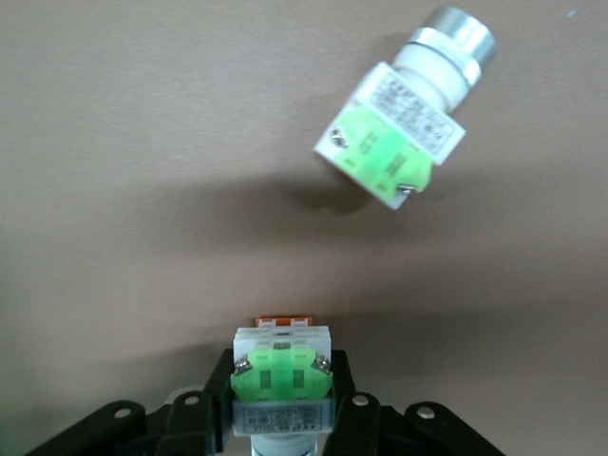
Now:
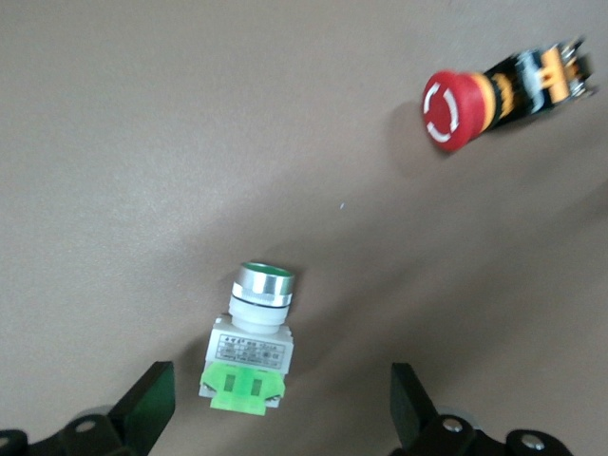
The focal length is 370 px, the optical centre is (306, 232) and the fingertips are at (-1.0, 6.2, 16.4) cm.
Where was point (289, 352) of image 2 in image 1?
[455, 139]
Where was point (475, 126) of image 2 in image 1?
out of view
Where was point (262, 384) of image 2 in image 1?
[405, 164]
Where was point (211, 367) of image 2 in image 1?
[356, 110]
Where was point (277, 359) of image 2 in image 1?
[438, 141]
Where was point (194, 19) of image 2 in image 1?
out of view
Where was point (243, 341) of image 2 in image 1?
[411, 96]
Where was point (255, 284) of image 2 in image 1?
[459, 29]
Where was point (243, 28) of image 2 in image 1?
out of view
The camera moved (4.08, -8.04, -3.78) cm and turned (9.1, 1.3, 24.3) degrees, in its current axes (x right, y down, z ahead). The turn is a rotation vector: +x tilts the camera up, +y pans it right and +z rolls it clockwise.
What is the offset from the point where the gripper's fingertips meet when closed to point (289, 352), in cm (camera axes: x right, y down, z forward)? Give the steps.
In image 1: (455, 139)
Lens distortion: small
Corrected for the turn = (455, 139) rotated by (-9.1, -1.3, -24.3) degrees = (403, 150)
Parallax in y = 150 - 352 = -202 px
Pixels from centre = 150 - 232 = -82 px
Depth = (focal length * move down - pixels from centre * move ahead) / parallax = (370 * (-8.04) - (-82) * (-3.78)) / (-202) = (-2974.8 - 309.96) / (-202) = -3284.76 / (-202) = 16.3 cm
Right of the camera = (x - centre x) * depth / focal length = (289 - 306) * 16.3 / 370 = -0.7 cm
Down from the camera = (y - centre y) * depth / focal length = (352 - 232) * 16.3 / 370 = 5.3 cm
From the fingertips = (right, down, depth) - fingertips = (-0.7, 5.3, 16.3) - (-1.0, 6.2, 16.4) = (0.3, -0.9, -0.1) cm
Between the fingers? yes
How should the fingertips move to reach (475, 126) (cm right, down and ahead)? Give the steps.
In image 1: out of view, so can't triangulate
Depth ~ 17.4 cm
Right of the camera = (x - centre x) * depth / focal length = (475 - 306) * 17.4 / 370 = 7.9 cm
Down from the camera = (y - centre y) * depth / focal length = (126 - 232) * 17.4 / 370 = -5.0 cm
From the fingertips = (right, down, depth) - fingertips = (7.9, -5.0, 17.4) - (-1.0, 6.2, 16.4) = (8.9, -11.2, 1.0) cm
Between the fingers? no
